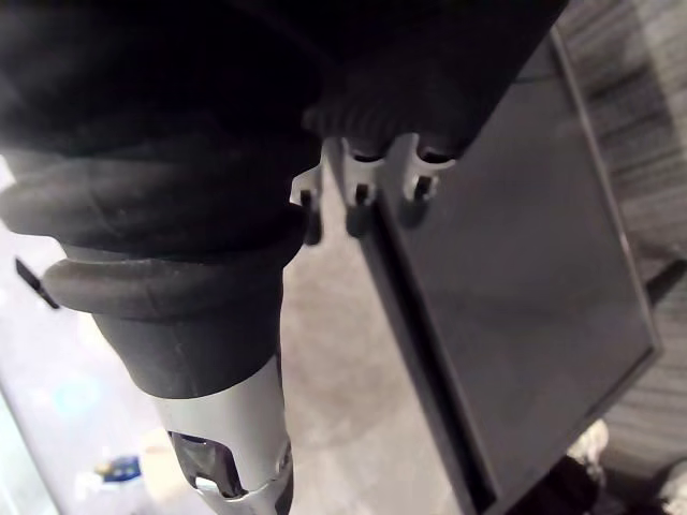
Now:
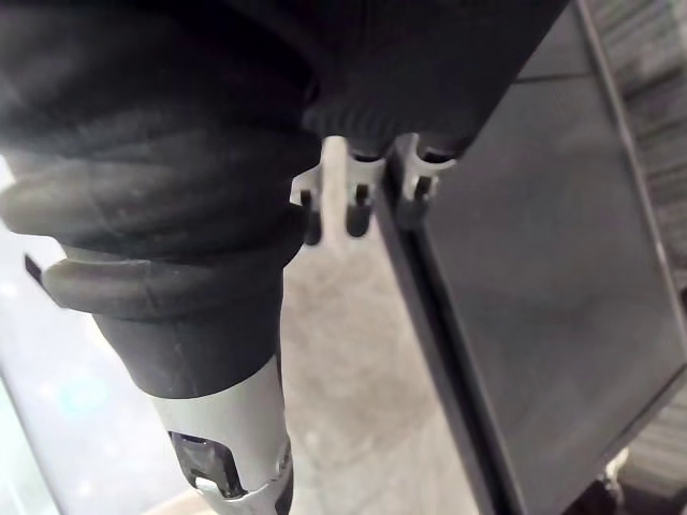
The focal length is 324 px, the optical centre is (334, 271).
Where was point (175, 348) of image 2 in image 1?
on the gripper
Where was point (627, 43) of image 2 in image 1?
[595, 43]
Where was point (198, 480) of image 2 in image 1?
on the gripper
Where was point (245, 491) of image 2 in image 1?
on the gripper
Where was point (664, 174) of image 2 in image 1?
[633, 169]
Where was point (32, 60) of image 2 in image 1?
on the gripper
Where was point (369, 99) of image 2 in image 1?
on the gripper
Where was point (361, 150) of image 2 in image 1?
on the gripper
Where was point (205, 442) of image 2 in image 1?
on the gripper
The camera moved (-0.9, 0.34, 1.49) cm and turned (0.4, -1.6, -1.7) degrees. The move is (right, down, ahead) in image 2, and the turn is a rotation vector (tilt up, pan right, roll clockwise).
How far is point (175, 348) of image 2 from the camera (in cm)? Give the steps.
Match in image 1: it moves with the camera, so can't triangulate
Estimated depth ≈ 5.5 cm
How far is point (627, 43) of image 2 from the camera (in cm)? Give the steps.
Match in image 1: (595, 43)
Lens distortion: too large to triangulate
Estimated depth ≈ 49.8 cm
